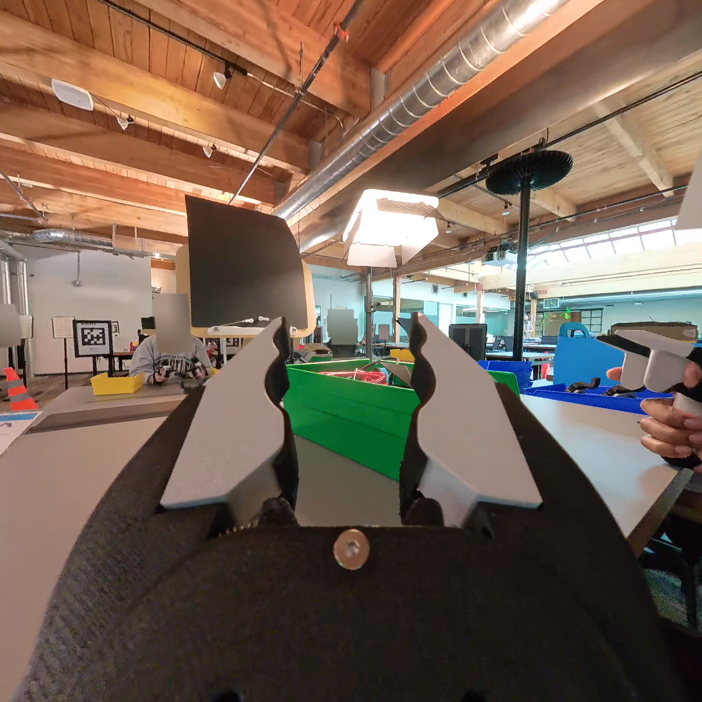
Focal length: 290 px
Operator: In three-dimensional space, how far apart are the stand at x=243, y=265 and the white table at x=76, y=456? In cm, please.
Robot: About 54.0 cm apart.
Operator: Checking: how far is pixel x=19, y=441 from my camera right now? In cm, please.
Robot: Maybe 40.8 cm.
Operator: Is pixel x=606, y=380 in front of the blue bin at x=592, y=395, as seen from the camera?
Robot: No.
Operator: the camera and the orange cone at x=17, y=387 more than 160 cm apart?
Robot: Yes.
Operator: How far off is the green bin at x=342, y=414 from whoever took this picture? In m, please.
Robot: About 0.358 m.
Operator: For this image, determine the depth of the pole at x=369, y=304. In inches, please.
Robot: 41.1 in or so.
